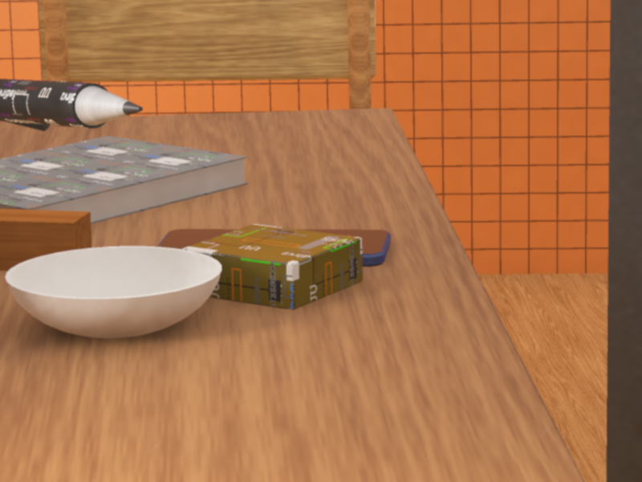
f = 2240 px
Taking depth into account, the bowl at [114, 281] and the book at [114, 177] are 28cm apart.
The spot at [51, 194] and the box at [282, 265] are 30cm apart.
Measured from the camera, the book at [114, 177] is 162cm away.
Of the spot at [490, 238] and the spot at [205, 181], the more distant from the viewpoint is the spot at [490, 238].
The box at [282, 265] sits 133cm from the camera.
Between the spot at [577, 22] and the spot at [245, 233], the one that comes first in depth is the spot at [245, 233].
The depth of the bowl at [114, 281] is 135cm.
